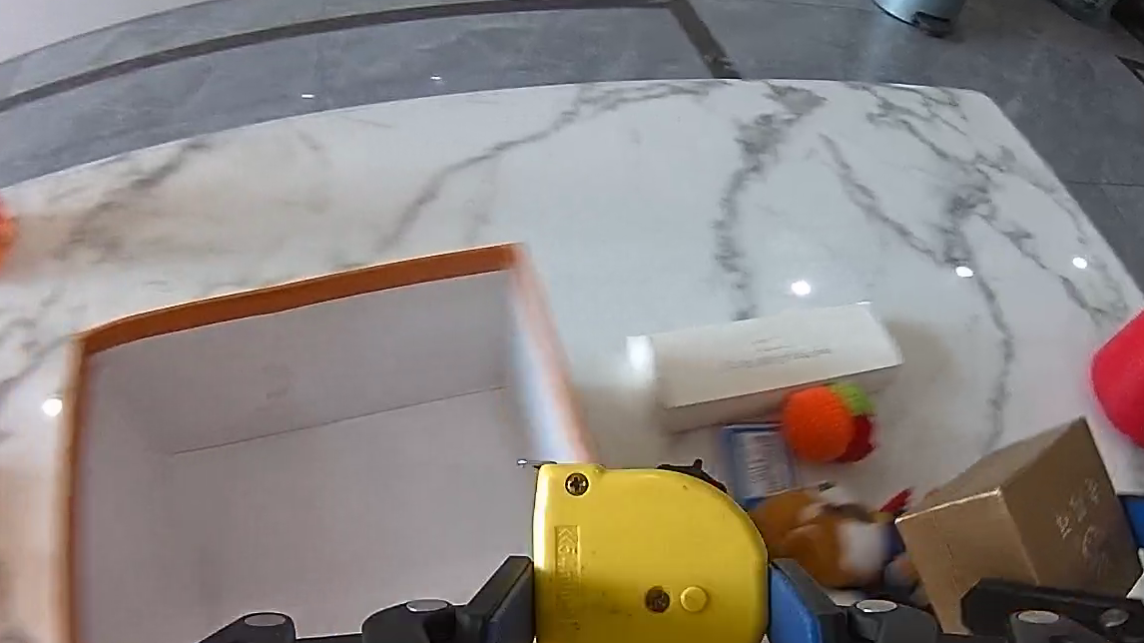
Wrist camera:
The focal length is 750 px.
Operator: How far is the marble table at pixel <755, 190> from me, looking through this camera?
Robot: Its depth is about 0.543 m.
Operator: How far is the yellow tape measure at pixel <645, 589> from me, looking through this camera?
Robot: Its depth is about 0.138 m.
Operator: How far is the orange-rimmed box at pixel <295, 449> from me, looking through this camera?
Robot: Its depth is about 0.365 m.
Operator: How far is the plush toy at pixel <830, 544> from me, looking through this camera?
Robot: Its depth is about 0.326 m.
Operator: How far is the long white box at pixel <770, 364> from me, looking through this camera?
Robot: Its depth is about 0.418 m.
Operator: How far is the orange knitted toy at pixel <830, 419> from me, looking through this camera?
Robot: Its depth is about 0.395 m.
